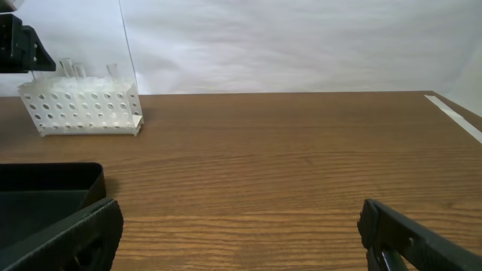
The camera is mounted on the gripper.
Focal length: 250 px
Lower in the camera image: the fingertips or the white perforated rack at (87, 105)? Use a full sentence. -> The fingertips are lower in the camera image.
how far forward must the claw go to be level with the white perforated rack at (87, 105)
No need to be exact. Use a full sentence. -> Projected onto the approach axis, the distance from the fingertips to the white perforated rack at (87, 105) comes to 29 cm.
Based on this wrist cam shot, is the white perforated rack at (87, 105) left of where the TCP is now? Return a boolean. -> true
